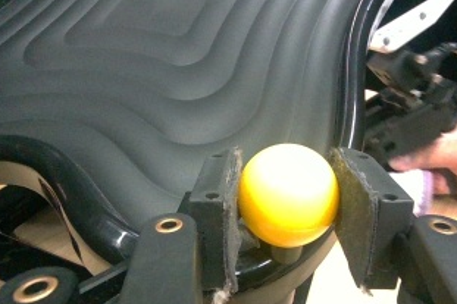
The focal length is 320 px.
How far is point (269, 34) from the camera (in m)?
0.204
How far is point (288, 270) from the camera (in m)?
0.102
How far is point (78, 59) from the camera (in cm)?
20.4
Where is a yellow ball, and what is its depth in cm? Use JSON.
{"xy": [287, 194], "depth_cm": 9.0}
